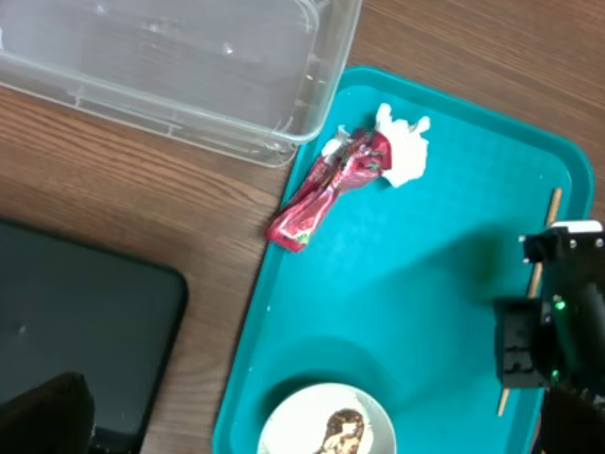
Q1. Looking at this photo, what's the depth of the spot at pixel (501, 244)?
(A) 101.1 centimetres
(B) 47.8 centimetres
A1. (B) 47.8 centimetres

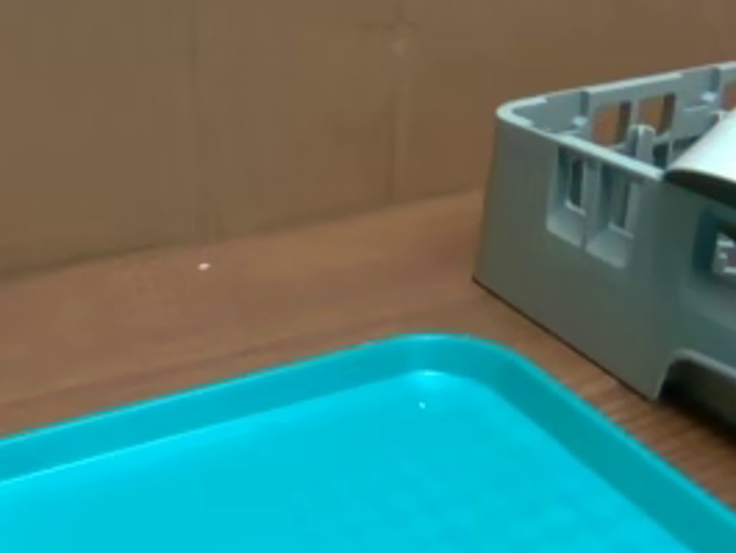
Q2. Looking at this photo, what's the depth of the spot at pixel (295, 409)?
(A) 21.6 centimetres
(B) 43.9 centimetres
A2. (B) 43.9 centimetres

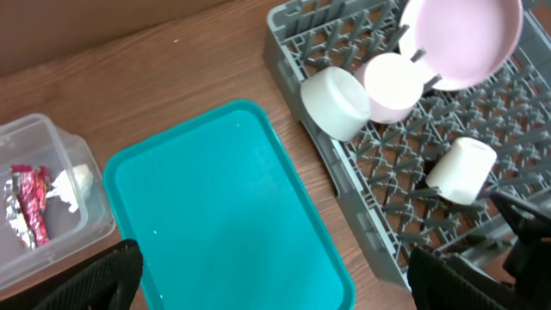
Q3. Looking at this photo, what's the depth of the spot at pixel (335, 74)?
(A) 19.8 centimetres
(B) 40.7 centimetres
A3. (B) 40.7 centimetres

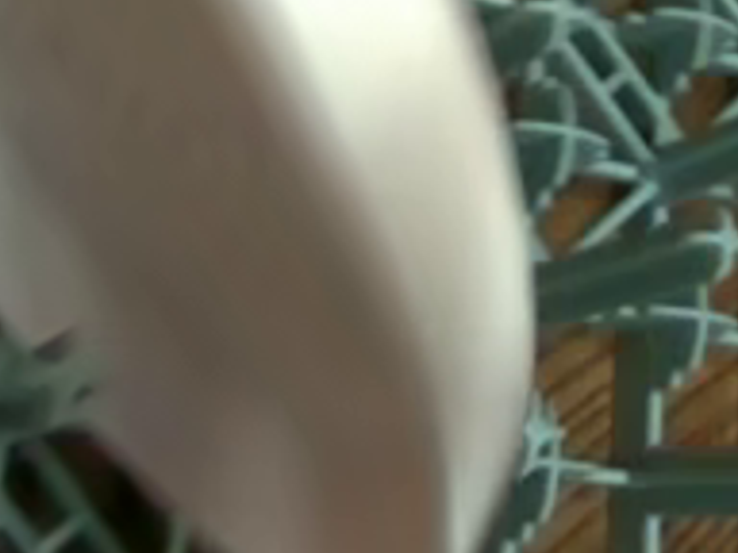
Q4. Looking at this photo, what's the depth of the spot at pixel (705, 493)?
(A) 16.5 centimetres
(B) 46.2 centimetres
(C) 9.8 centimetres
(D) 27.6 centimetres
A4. (D) 27.6 centimetres

